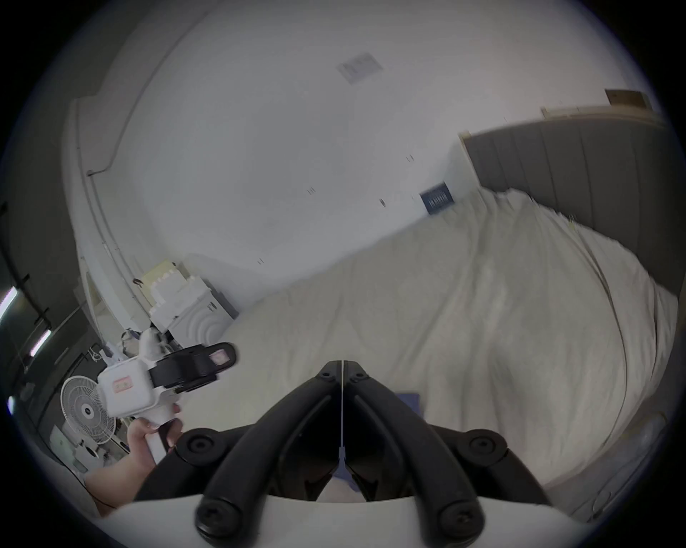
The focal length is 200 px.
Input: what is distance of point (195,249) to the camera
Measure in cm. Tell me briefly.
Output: Along the camera's viewing axis, point (195,249) is 151.2 centimetres out.
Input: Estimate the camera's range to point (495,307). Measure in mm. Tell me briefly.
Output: Looking through the camera, point (495,307) is about 356 millimetres away.
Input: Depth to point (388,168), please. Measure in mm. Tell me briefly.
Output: The range from the camera to point (388,168) is 1043 millimetres.
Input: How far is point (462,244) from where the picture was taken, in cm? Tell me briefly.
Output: Point (462,244) sits 60.1 centimetres from the camera.
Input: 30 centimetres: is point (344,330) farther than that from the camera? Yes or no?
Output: Yes.
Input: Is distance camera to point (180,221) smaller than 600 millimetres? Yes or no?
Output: No.
